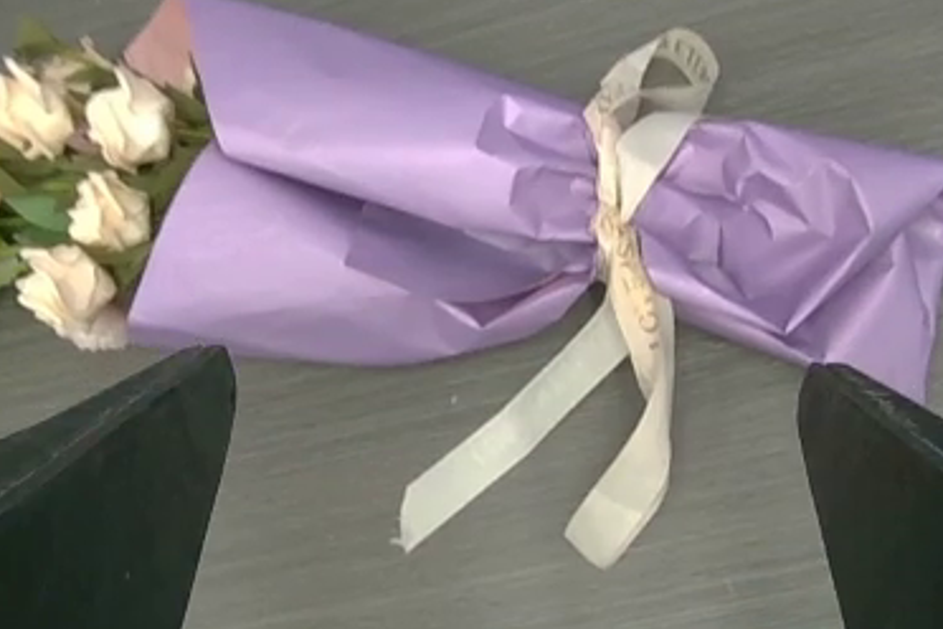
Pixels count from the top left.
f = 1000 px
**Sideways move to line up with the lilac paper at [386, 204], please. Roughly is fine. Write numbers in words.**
left: six centimetres

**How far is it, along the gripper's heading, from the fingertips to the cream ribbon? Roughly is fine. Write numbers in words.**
eighteen centimetres

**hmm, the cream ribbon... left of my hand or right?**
right

